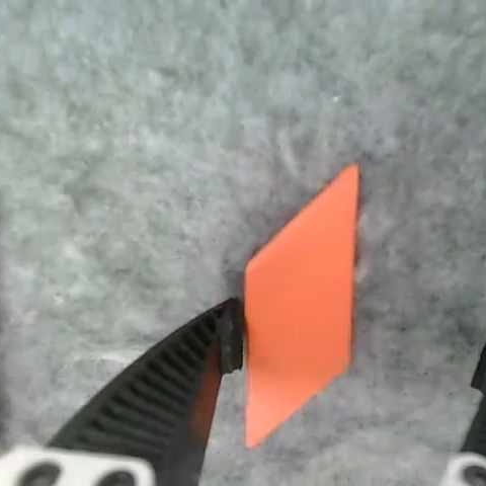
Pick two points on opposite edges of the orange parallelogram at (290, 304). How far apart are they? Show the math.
Physical size ~ 2.7 cm
Edges: (244, 303), (352, 307)
Size in the image = sqrt((352 - 244)**2 + (307 - 303)**2) = 108 px
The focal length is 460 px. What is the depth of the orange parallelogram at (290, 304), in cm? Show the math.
Distance = focal length * physical size / size in the image = 460 * 2.7 / 108 = 11.5 cm
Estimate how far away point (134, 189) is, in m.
0.11
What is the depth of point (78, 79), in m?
0.10
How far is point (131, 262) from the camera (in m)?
0.12
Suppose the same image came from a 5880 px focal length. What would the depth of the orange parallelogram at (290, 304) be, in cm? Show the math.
Distance = focal length * physical size / size in the image = 5880 * 2.7 / 108 = 147.0 cm
